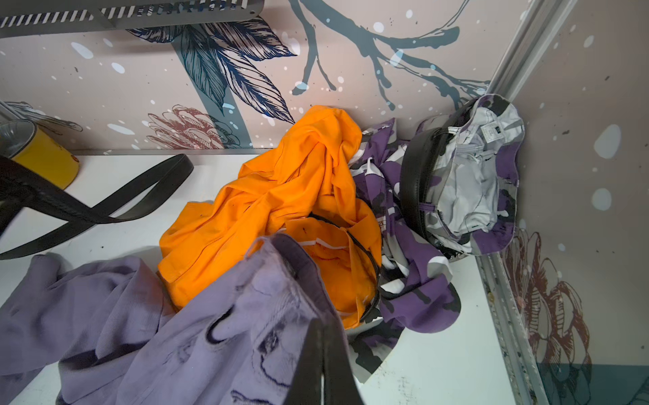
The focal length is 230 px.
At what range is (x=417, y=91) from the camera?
0.494 m

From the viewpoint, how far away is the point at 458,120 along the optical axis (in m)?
0.385

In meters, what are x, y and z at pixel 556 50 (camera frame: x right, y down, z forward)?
(0.352, -0.210, 0.342)

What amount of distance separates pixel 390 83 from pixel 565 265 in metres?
0.408

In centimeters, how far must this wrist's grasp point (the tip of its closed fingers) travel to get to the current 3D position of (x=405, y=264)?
28.8

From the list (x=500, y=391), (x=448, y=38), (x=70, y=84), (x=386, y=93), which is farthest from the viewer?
(x=70, y=84)

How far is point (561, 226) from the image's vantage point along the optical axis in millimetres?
319

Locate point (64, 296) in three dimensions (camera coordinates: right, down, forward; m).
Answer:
(-0.454, 0.159, 0.399)

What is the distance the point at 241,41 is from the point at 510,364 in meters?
0.707

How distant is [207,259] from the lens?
0.435 meters

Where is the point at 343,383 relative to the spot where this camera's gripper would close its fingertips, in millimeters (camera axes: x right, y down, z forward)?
(5, -3, -32)

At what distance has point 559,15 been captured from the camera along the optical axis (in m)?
0.335

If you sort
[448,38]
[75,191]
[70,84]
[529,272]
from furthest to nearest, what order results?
[75,191]
[70,84]
[448,38]
[529,272]

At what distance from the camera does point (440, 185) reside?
356 mm

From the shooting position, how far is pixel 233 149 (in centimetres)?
66.2

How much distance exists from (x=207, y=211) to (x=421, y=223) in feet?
1.421

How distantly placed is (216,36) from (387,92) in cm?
36.5

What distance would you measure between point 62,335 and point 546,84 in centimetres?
87.5

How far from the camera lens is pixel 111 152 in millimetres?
689

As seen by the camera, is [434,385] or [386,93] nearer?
[434,385]

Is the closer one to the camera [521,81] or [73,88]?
[521,81]

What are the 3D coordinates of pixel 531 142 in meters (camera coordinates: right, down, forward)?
(0.353, -0.090, 0.384)

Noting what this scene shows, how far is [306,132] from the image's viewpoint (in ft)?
1.483

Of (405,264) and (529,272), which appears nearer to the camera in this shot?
(405,264)

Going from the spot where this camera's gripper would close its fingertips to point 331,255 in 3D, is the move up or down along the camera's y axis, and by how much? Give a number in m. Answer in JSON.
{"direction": "down", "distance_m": 0.049}

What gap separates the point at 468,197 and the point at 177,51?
0.660 metres

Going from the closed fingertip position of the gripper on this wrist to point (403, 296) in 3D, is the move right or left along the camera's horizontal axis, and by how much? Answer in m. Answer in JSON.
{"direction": "right", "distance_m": 0.106}
